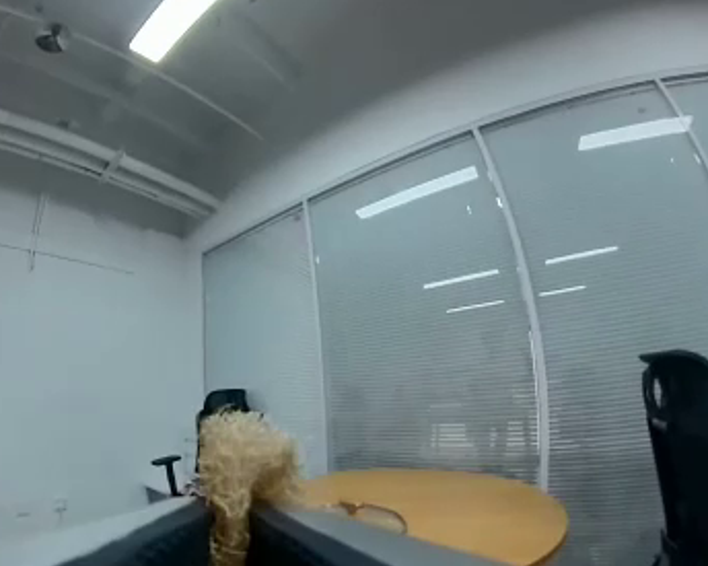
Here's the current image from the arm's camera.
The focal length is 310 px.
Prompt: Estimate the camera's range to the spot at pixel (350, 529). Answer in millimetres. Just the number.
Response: 75

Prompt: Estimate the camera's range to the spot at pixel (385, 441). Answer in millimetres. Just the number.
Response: 1582

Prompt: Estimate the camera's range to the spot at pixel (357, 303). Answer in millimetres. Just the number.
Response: 1867

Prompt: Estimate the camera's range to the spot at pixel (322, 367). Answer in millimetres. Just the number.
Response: 1842

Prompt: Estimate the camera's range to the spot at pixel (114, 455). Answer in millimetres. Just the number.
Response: 1521

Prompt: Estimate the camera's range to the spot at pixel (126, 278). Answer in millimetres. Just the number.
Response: 2056

